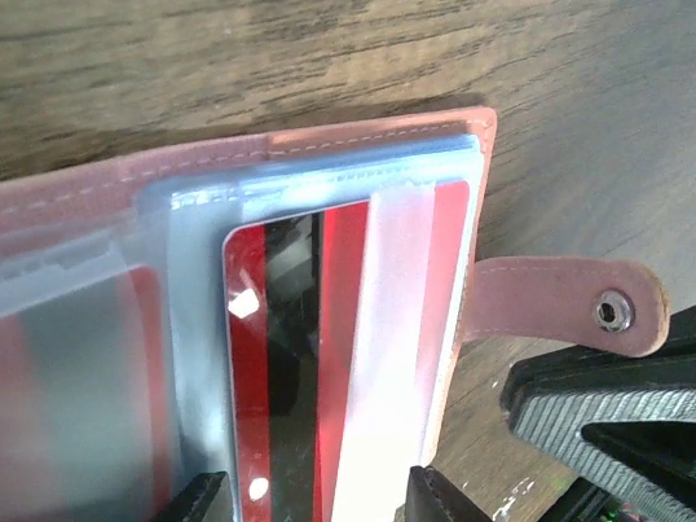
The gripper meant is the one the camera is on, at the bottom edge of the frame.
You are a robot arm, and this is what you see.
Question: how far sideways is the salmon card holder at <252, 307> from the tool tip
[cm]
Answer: Left by 1 cm.

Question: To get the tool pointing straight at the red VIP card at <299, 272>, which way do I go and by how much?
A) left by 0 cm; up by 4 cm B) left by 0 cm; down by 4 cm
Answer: A)

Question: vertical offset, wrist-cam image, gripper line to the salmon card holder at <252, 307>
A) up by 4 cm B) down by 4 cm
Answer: A)

